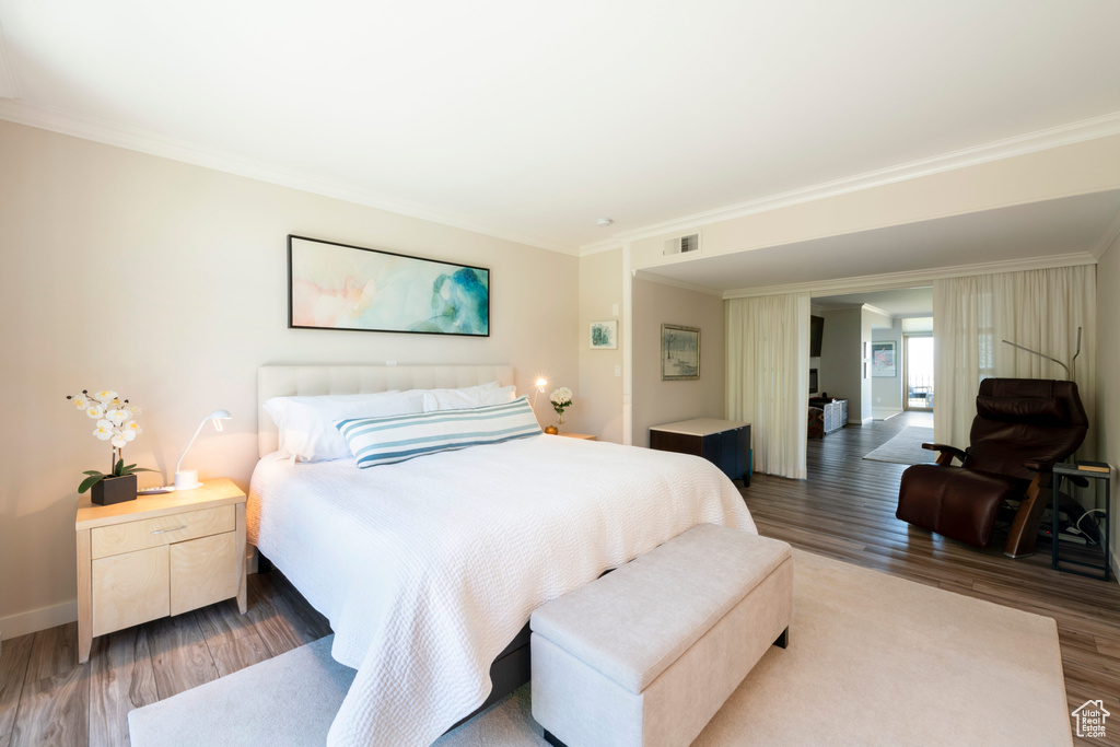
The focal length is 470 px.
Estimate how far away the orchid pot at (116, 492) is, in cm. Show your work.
Edges: (90, 493), (136, 487)
Actual size ≈ 22.5 cm
Apparent size = √((136 - 90)² + (493 - 487)²) = 46 px
Depth = focal length × actual size / apparent size = 470 × 22.5 / 46 = 229.9 cm
